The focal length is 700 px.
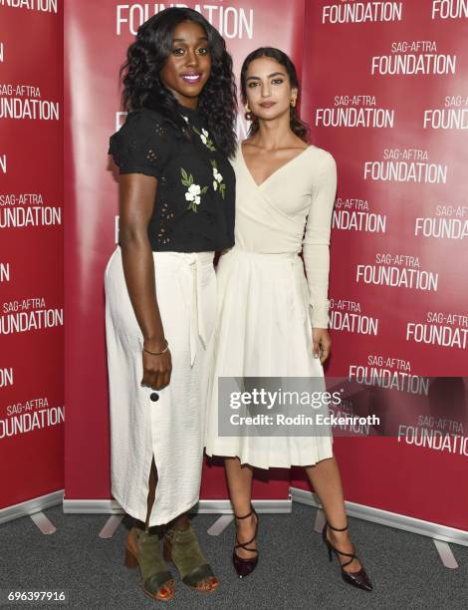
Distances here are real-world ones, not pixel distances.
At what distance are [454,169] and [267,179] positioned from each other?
0.76 meters

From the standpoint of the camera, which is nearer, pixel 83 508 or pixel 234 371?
pixel 234 371

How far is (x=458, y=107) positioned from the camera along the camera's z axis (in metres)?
2.55

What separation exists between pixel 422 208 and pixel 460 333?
50 cm

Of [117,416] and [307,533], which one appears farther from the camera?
[307,533]

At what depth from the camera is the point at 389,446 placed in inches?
115

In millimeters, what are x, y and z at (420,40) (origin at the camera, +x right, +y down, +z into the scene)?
(694, -982, 2588)

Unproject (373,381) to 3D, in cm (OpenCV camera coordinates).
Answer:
(58, 32, 289)

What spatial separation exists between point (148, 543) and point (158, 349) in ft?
2.62

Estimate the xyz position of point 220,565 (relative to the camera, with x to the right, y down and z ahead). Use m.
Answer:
(-0.05, 0.98, 2.62)

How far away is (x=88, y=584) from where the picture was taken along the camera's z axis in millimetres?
2473

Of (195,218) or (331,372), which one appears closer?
(195,218)

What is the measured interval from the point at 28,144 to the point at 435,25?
1.61 metres

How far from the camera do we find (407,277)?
275cm

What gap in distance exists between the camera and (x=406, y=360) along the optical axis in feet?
9.22

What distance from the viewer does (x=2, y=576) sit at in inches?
98.6

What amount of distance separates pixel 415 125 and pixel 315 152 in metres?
0.52

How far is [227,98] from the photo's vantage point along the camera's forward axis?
7.88 ft

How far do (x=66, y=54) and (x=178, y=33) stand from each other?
69 centimetres

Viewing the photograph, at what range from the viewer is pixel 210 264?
2.30m

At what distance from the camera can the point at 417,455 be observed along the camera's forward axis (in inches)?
113
